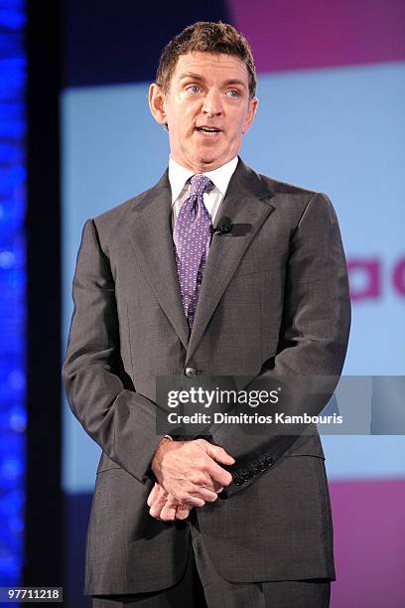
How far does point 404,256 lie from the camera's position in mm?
5531

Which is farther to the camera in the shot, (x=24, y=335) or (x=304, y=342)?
(x=24, y=335)

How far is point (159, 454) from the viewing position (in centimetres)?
414

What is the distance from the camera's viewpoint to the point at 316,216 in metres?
4.47

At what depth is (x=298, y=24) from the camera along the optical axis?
573cm

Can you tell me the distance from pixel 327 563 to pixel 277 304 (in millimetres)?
627

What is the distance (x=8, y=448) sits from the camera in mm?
6055

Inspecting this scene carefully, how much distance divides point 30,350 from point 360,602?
4.44ft

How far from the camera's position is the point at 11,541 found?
6.04 m

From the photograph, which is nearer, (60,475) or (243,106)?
(243,106)

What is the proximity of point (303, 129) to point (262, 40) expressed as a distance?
328 millimetres

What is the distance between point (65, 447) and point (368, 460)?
1.02 m

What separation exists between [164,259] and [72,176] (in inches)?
60.6

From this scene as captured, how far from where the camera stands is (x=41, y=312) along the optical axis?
235 inches

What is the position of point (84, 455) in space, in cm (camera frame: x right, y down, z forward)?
(-38, 48, 585)

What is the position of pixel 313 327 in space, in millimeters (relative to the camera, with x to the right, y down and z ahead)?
(256, 54, 4246)

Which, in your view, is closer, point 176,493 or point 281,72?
point 176,493

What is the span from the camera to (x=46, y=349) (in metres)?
6.02

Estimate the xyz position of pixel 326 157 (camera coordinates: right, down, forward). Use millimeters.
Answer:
(377, -447, 5605)

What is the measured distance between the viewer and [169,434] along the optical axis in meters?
4.27

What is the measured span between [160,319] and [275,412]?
393 mm
